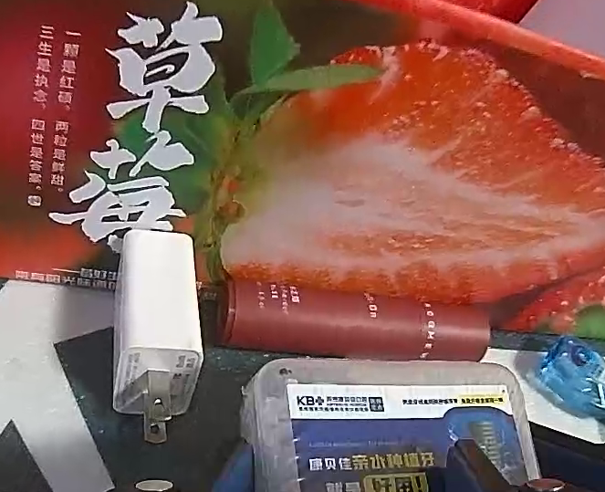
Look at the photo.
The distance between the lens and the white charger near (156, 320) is 190 mm.
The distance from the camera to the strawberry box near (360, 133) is 196 mm.
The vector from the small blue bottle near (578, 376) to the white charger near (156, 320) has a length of 169 mm.
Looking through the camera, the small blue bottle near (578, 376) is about 256 mm away.
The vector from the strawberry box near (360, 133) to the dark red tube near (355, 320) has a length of 67 mm.
